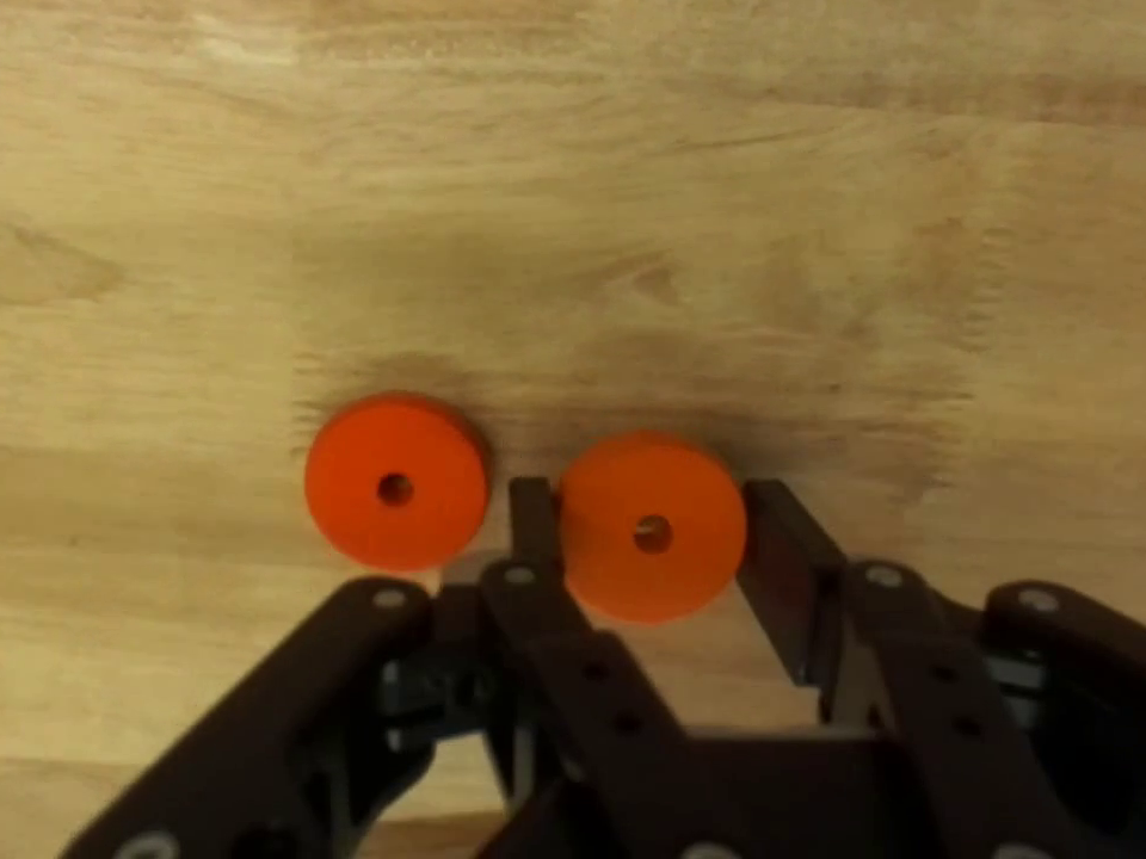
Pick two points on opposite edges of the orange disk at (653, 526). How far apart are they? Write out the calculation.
Physical size: about 3.6 cm
Edges: (650, 430), (656, 622)
Size in the image = sqrt((656 - 650)^2 + (622 - 430)^2) = 192 px
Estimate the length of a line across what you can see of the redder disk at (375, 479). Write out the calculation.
Physical size: about 3.6 cm
Edges: (305, 472), (490, 492)
Size in the image = sqrt((490 - 305)^2 + (492 - 472)^2) = 186 px
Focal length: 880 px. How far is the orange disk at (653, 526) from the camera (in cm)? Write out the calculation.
Distance = focal length * physical size / size in the image = 880 * 3.6 / 192 = 16.5 cm
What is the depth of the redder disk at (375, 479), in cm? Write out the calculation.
Distance = focal length * physical size / size in the image = 880 * 3.6 / 186 = 17.0 cm
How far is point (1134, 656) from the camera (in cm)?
10.5
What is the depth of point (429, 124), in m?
0.16
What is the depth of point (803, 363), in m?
0.17
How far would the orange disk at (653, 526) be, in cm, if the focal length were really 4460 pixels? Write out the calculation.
Distance = focal length * physical size / size in the image = 4460 * 3.6 / 192 = 83.6 cm
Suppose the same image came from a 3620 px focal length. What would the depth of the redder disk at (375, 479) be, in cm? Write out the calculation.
Distance = focal length * physical size / size in the image = 3620 * 3.6 / 186 = 70.1 cm
